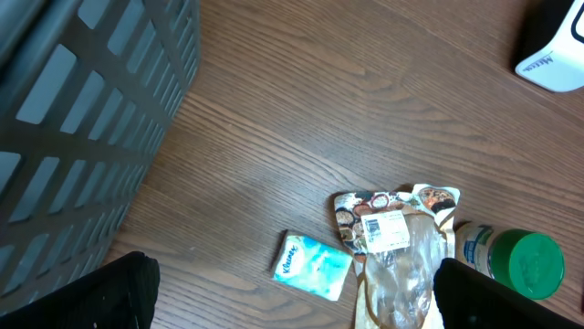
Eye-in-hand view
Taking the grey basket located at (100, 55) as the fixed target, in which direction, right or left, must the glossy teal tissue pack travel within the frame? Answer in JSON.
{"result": "left"}
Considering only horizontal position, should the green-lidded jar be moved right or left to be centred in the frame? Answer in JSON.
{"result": "left"}
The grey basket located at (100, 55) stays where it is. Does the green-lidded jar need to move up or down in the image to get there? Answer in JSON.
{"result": "up"}
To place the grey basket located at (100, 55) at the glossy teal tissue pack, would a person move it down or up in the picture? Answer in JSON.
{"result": "down"}
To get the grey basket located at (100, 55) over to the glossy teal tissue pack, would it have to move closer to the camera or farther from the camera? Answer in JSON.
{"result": "farther"}
